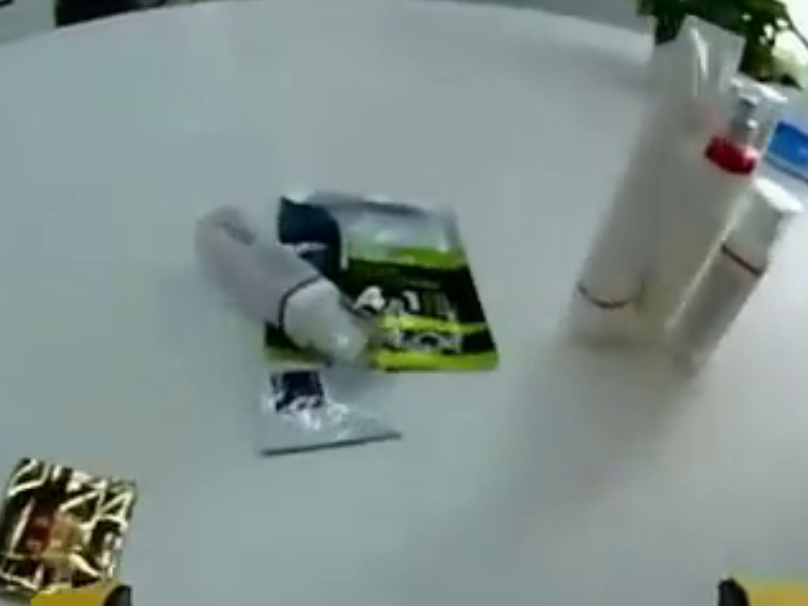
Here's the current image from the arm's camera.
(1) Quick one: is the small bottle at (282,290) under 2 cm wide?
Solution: No
